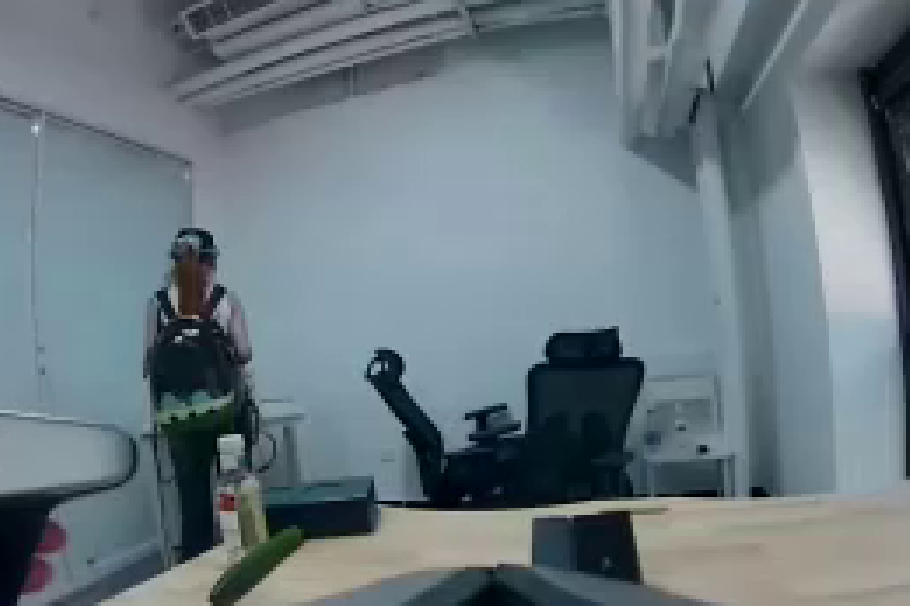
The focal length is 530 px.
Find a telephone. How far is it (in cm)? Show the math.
Pixel: (586, 548)
Edges: (533, 548), (635, 548)
Apparent size = 635 - 533 = 102 px
True size ≈ 11.0 cm
Depth = focal length × true size / apparent size = 530 × 11.0 / 102 = 57.2 cm
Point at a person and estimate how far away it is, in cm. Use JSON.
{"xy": [197, 352], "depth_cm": 176.0}
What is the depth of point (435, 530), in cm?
84.7
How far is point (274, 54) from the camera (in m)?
2.626
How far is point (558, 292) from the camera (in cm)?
270.8
